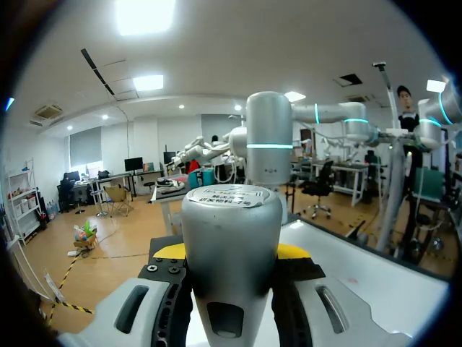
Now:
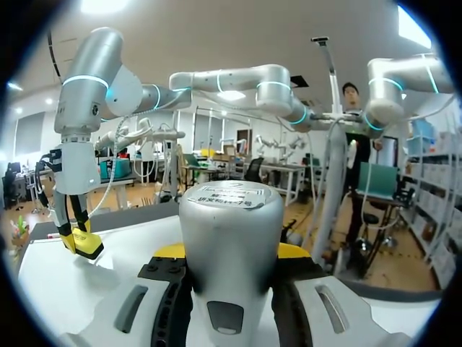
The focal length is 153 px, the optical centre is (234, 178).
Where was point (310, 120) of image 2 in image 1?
[378, 138]
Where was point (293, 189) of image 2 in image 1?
[358, 189]
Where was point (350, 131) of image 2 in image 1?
[407, 143]
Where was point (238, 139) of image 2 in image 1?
[302, 138]
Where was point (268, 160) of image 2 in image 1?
[334, 160]
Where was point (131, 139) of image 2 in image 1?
[219, 152]
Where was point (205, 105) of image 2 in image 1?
hidden
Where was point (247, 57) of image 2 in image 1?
[303, 61]
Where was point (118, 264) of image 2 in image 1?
hidden
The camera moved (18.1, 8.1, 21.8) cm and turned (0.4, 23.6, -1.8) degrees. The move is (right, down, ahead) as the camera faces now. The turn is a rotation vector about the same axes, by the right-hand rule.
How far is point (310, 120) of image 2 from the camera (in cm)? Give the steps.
In image 1: (378, 138)
Lens distortion: too large to triangulate
Depth by eye ≈ 67.3 cm
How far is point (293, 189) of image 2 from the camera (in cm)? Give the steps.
In image 1: (358, 189)
Lens distortion: too large to triangulate
Depth by eye ≈ 336.7 cm
